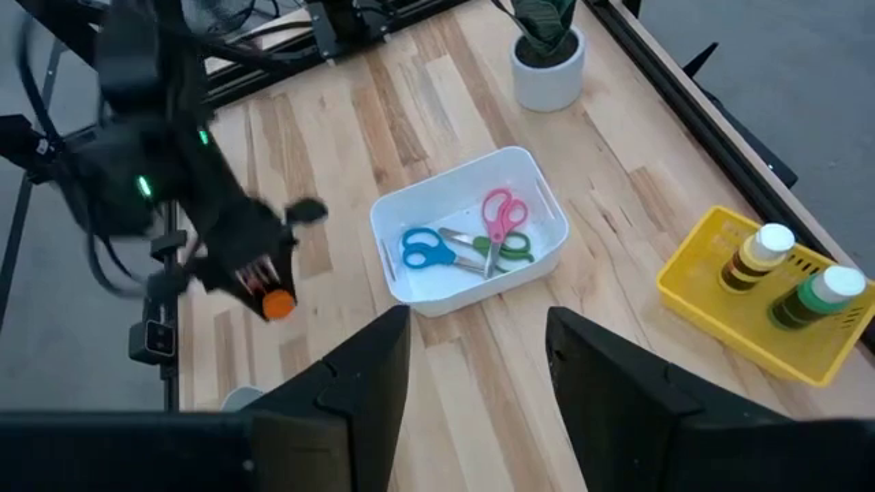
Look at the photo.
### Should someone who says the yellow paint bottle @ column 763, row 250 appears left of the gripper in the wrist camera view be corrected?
yes

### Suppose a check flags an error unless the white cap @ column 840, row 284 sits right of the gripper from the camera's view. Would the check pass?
yes

